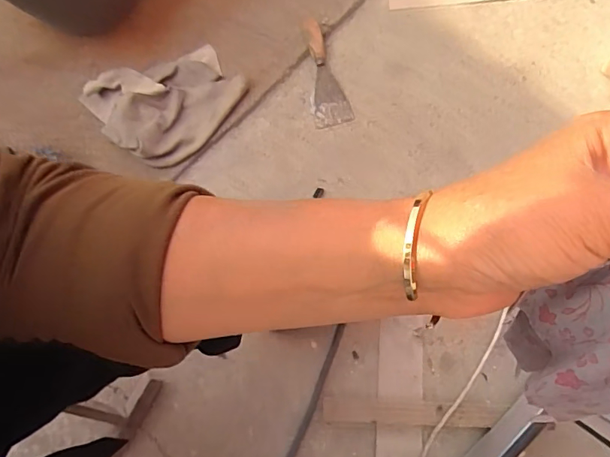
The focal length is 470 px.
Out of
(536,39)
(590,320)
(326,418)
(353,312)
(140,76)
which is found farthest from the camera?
(140,76)

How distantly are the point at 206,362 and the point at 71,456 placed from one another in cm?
34.9

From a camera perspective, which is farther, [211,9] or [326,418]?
[211,9]

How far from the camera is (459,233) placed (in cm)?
16.5

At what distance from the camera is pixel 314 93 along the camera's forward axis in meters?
0.87

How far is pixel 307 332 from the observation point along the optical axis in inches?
30.68

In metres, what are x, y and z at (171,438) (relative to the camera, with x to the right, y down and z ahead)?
(-0.207, 0.340, 0.790)

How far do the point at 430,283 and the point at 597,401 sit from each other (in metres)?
0.09

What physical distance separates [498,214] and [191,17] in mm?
922

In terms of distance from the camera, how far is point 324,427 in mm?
738

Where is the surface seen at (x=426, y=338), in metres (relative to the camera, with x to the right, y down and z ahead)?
(0.202, 0.180, 0.742)

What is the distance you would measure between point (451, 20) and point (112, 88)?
0.64 metres

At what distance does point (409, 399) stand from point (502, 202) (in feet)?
2.10

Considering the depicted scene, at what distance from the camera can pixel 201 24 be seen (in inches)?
36.94

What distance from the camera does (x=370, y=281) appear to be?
18.8 centimetres

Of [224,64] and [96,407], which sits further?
[224,64]

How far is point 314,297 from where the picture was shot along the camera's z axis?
0.692 ft

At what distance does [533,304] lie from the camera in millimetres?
196

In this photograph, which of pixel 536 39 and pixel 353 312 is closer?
pixel 353 312

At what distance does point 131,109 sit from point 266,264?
78.8 centimetres

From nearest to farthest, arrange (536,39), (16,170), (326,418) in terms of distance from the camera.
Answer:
1. (16,170)
2. (326,418)
3. (536,39)

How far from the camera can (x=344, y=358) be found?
75.8 centimetres

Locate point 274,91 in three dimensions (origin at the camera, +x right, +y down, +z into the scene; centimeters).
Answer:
(-4.9, -25.4, 89.6)
